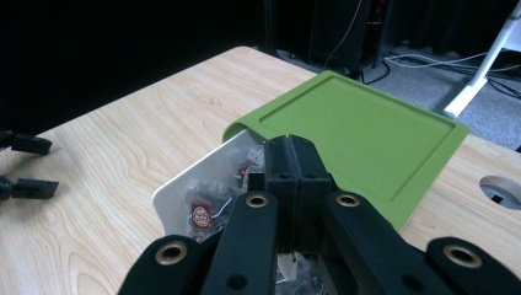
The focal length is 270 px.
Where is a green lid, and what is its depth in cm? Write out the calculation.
Pixel: (386, 143)
Edge pixels: (278, 98), (434, 179)
Apparent size = √((434 − 278)² + (179 − 98)²) = 176 px
Physical size ≈ 13.5 cm
Distance from the camera = focal length × physical size / apparent size = 270 × 13.5 / 176 = 20.7 cm
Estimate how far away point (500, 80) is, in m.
1.533
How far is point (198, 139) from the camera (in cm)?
40.1
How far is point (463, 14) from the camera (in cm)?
156.9
